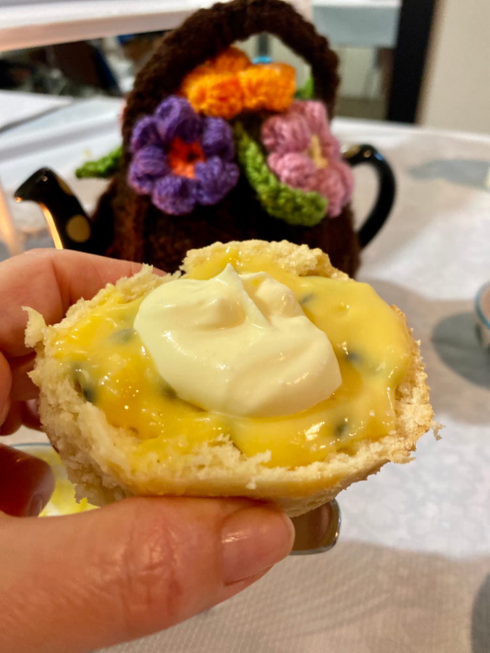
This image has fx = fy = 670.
Query: Okay, and how long is the scone located at (232,381)?
Result: 66 mm.
Query: Estimate the actual length of the yellow passionfruit curd.
Result: 57 mm.
Query: Before I go further, how long is the dollop of whipped cream?
Result: 36 mm.
Query: please estimate depth for the dollop of whipped cream
Result: 112 mm.
